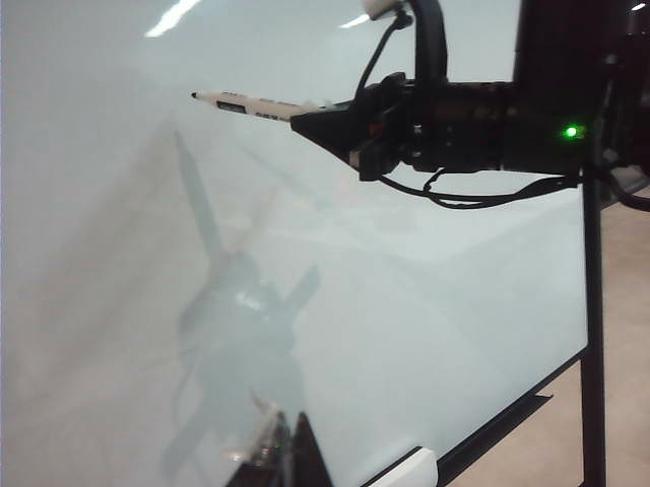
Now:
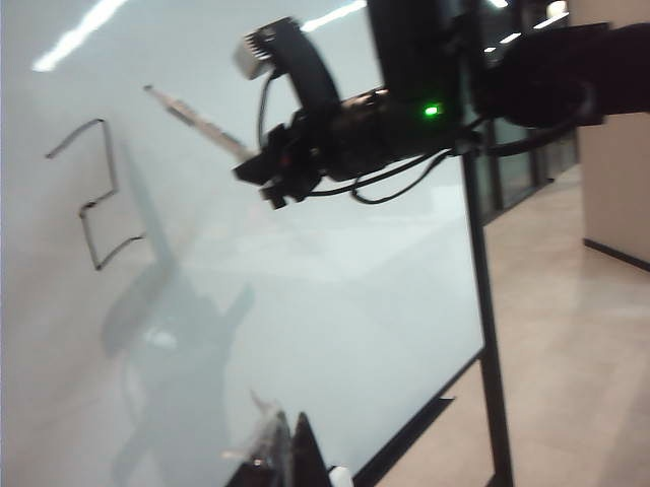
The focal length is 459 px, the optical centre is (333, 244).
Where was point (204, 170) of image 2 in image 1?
hidden
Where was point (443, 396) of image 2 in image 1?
[539, 392]
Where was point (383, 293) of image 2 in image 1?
[483, 277]
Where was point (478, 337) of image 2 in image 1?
[582, 336]
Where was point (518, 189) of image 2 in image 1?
[630, 179]
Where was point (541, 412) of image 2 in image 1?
[639, 423]
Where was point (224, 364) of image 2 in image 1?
[321, 332]
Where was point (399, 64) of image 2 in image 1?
moved
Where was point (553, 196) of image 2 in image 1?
out of view
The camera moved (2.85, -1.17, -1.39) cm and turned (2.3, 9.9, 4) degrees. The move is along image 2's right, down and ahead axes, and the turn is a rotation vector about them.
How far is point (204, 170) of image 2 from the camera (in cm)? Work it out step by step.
Same point in image 1: hidden, so can't triangulate
Estimated depth ≈ 51.5 cm
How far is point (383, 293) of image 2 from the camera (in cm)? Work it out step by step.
Same point in image 1: (483, 277)
Lens distortion: small
Without the rotation = (483, 277) rotated by (-2.3, -9.9, -4) degrees = (402, 286)
Parallax in x = 402 - 383 = 19 px
Pixels from centre = 402 - 333 = 69 px
Depth = (focal length * move right - pixels from centre * move ahead) / parallax = (459 * 2.85 - 69 * (-1.39)) / 19 = (1308.15 - (-95.91)) / 19 = 1404.06 / 19 = 73.9 cm
